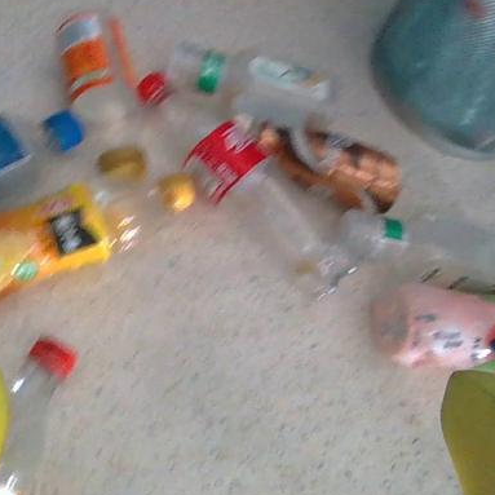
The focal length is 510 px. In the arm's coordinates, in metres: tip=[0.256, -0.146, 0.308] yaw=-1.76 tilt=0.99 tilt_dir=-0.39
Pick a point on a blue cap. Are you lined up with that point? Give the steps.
Blue cap: at (63, 131)
Going straight down, the gripper lands at: (97, 454)
Offset right in the picture ~ -0.056 m
Offset up in the picture ~ 0.231 m
Picture right, in the arm's axes = (cos(yaw), sin(yaw)) = (cos(-1.76), sin(-1.76)) = (-0.188, -0.982)
Picture up, in the arm's axes = (-sin(yaw), cos(yaw)) = (0.982, -0.188)
Move = offset right * picture right + offset up * picture up = -0.056 * (-0.188, -0.982) + 0.231 * (0.982, -0.188) = (0.237, 0.012) m
Target = tip + move = (0.256, -0.146) + (0.237, 0.012) = (0.493, -0.134) m
Length of the move = sqrt(0.237**2 + 0.012**2) = 0.237 m
Lined up (within 0.02 m)? 0.237 >= 0.02, so no
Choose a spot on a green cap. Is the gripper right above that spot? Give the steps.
Green cap: at (393, 230)
Going straight down, the gripper lands at: (97, 454)
Offset right in the picture ~ 0.229 m
Offset up in the picture ~ 0.179 m
Picture right, in the arm's axes = (cos(yaw), sin(yaw)) = (cos(-1.76), sin(-1.76)) = (-0.188, -0.982)
Picture up, in the arm's axes = (-sin(yaw), cos(yaw)) = (0.982, -0.188)
Move = offset right * picture right + offset up * picture up = 0.229 * (-0.188, -0.982) + 0.179 * (0.982, -0.188) = (0.133, -0.259) m
Target = tip + move = (0.256, -0.146) + (0.133, -0.259) = (0.389, -0.405) m
Length of the move = sqrt(0.133**2 + (-0.259)**2) = 0.291 m
Lined up (within 0.02 m)? 0.291 >= 0.02, so no
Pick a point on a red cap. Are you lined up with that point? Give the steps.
Red cap: at (53, 357)
Going straight down, the gripper lands at: (97, 454)
Offset right in the picture ~ -0.038 m
Offset up in the picture ~ 0.054 m
Picture right, in the arm's axes = (cos(yaw), sin(yaw)) = (cos(-1.76), sin(-1.76)) = (-0.188, -0.982)
Picture up, in the arm's axes = (-sin(yaw), cos(yaw)) = (0.982, -0.188)
Move = offset right * picture right + offset up * picture up = -0.038 * (-0.188, -0.982) + 0.054 * (0.982, -0.188) = (0.060, 0.027) m
Target = tip + move = (0.256, -0.146) + (0.060, 0.027) = (0.316, -0.119) m
Length of the move = sqrt(0.060**2 + 0.027**2) = 0.066 m
Lined up (within 0.02 m)? 0.066 >= 0.02, so no
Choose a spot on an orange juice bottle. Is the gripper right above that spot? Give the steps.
Orange juice bottle: at (10, 257)
Going straight down, the gripper lands at: (97, 454)
Offset right in the picture ~ -0.074 m
Offset up in the picture ~ 0.114 m
Picture right, in the arm's axes = (cos(yaw), sin(yaw)) = (cos(-1.76), sin(-1.76)) = (-0.188, -0.982)
Picture up, in the arm's axes = (-sin(yaw), cos(yaw)) = (0.982, -0.188)
Move = offset right * picture right + offset up * picture up = -0.074 * (-0.188, -0.982) + 0.114 * (0.982, -0.188) = (0.126, 0.051) m
Target = tip + move = (0.256, -0.146) + (0.126, 0.051) = (0.382, -0.095) m
Length of the move = sqrt(0.126**2 + 0.051**2) = 0.136 m
Lined up (within 0.02 m)? 0.136 >= 0.02, so no
